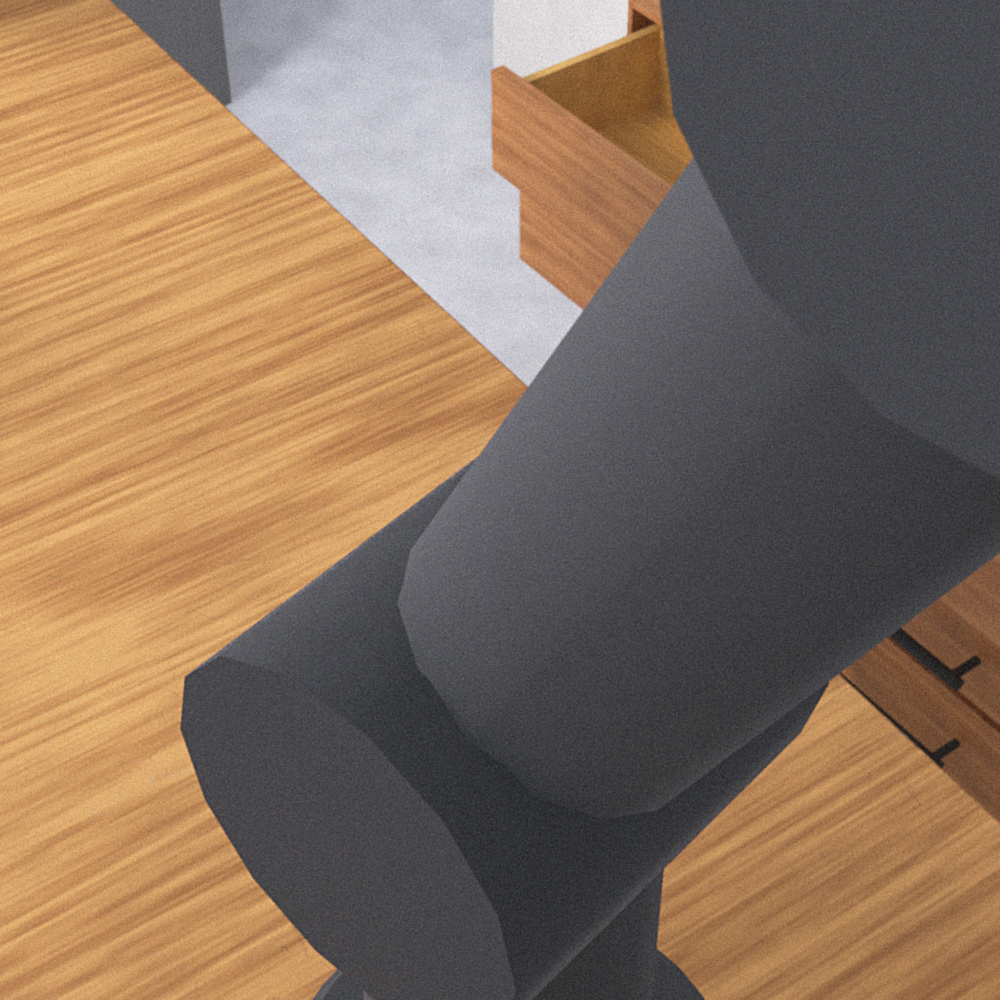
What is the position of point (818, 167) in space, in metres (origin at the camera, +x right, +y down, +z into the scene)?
(0.034, -0.035, 0.208)

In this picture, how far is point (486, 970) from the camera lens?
37.3 centimetres

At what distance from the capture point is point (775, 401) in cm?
25.4

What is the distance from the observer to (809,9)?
19.7cm

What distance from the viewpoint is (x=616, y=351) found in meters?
0.286

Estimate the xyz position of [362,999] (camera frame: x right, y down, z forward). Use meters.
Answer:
(-0.038, 0.138, 0.545)

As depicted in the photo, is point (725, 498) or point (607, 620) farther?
point (607, 620)

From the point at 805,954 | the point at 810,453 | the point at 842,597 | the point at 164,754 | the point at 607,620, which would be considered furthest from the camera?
the point at 164,754

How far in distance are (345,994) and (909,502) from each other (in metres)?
0.333

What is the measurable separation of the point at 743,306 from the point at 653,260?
1.02 inches

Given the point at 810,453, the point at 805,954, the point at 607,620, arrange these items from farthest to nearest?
1. the point at 805,954
2. the point at 607,620
3. the point at 810,453

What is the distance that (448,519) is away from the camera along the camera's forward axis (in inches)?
14.14

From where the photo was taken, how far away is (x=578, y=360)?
298 millimetres

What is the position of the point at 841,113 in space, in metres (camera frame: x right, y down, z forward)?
(0.035, -0.040, 0.202)

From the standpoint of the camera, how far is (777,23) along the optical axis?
0.659 ft

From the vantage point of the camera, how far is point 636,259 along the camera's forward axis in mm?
288

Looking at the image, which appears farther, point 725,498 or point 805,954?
point 805,954

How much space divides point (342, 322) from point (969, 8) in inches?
25.27

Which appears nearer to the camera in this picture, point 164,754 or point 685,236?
point 685,236

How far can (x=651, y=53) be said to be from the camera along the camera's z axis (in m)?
1.574

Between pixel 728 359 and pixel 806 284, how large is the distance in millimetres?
41

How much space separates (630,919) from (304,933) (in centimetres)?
7.1

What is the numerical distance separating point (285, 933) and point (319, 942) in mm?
183
